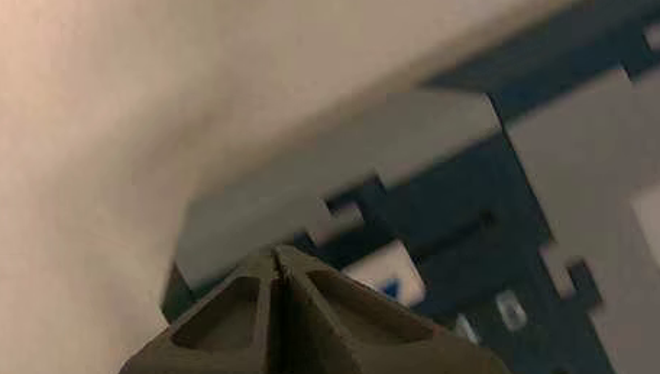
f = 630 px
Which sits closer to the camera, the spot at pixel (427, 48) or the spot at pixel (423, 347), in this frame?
The spot at pixel (423, 347)

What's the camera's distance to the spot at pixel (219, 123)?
Around 10.1 inches

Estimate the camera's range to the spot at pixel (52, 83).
Around 9.6 inches

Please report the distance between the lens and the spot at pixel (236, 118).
Around 10.1 inches

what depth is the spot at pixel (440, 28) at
Around 10.4 inches

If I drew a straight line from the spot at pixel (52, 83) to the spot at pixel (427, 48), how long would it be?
Around 6.1 inches

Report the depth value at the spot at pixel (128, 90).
Around 9.8 inches

